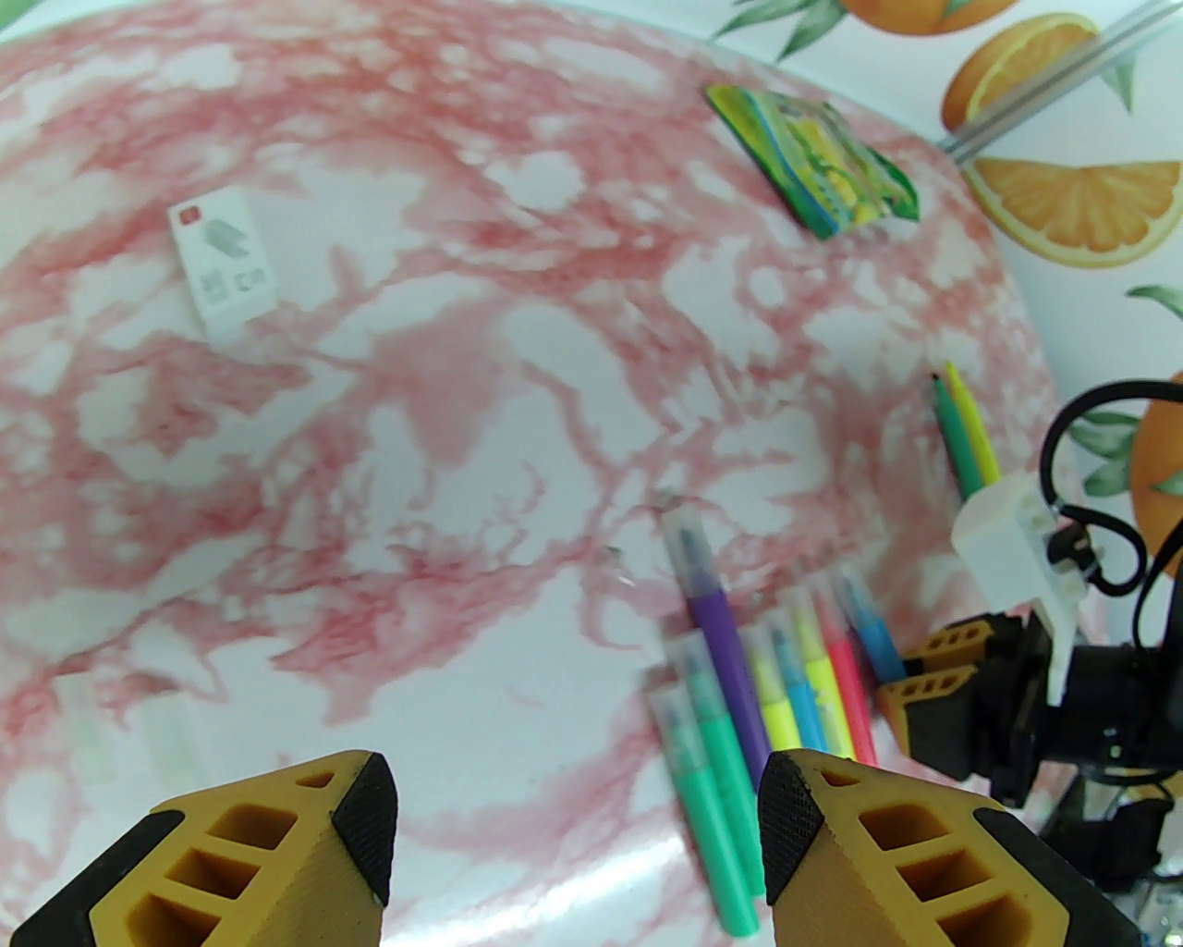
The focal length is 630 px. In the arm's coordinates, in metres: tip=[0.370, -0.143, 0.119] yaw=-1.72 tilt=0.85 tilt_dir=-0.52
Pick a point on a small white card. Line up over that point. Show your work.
Small white card: at (225, 259)
Spot straight below the gripper: (408, 713)
Error right in the picture: about -0.083 m
Error up in the picture: about 0.146 m
Picture right, in the arm's axes = (cos(yaw), sin(yaw)) = (cos(-1.72), sin(-1.72)) = (-0.149, -0.989)
Picture up, in the arm's axes = (-sin(yaw), cos(yaw)) = (0.989, -0.149)
Move = error right * picture right + error up * picture up = -0.083 * (-0.149, -0.989) + 0.146 * (0.989, -0.149) = (0.157, 0.060) m
New position = tip + move = (0.370, -0.143) + (0.157, 0.060) = (0.527, -0.083) m
Length of the move = sqrt(0.157^2 + 0.060^2) = 0.168 m
Lined up before the move (within 0.02 m)? 0.168 >= 0.02, so no
